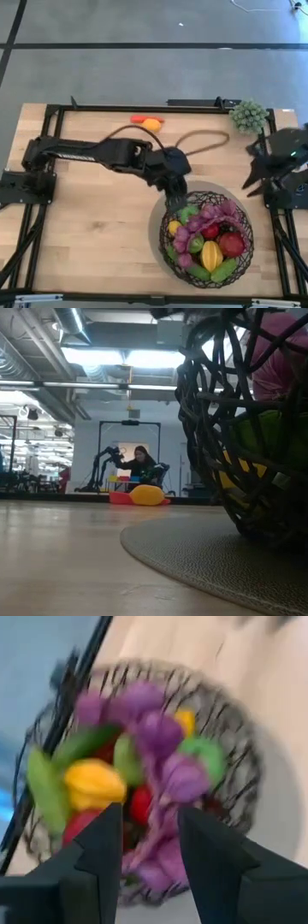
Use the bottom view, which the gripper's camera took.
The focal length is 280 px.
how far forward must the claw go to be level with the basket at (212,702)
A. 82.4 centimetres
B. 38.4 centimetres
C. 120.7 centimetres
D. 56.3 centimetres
B.
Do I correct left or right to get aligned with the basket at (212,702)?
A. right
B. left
A.
